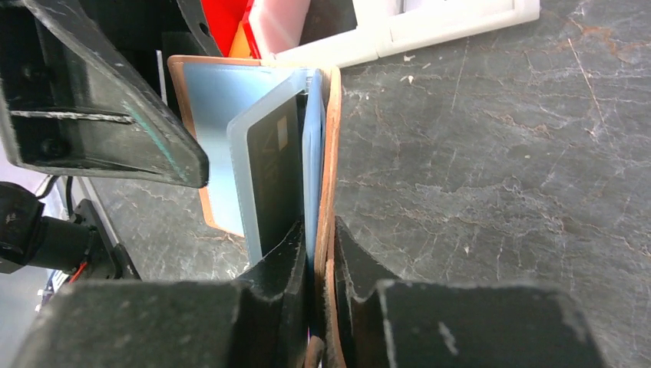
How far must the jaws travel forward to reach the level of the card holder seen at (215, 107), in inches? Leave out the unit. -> 1.8
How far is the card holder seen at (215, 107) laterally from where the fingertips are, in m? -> left: 0.049
